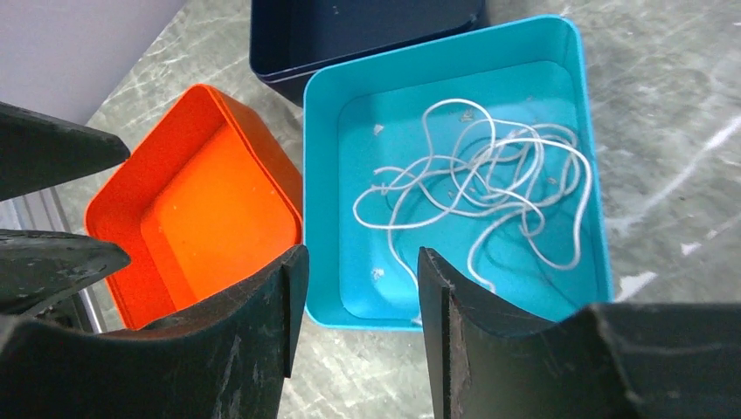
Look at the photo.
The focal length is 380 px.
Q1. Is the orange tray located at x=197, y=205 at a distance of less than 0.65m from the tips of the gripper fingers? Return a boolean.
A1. True

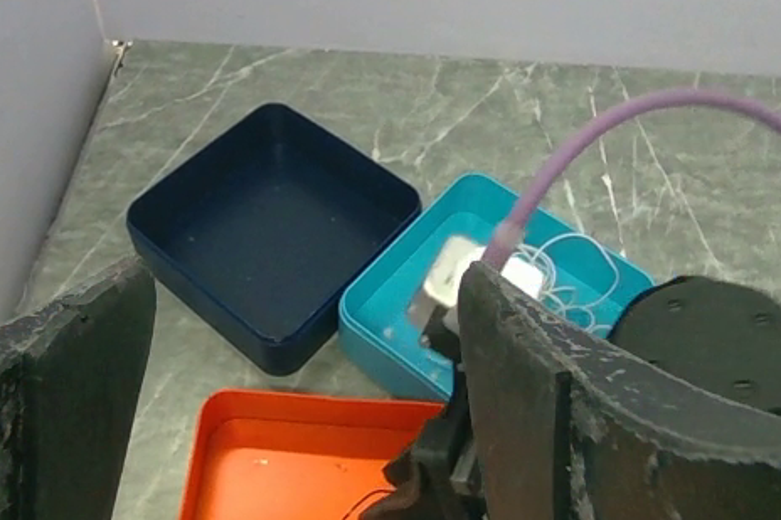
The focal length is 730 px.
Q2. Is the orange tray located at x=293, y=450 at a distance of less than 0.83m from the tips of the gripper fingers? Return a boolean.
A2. True

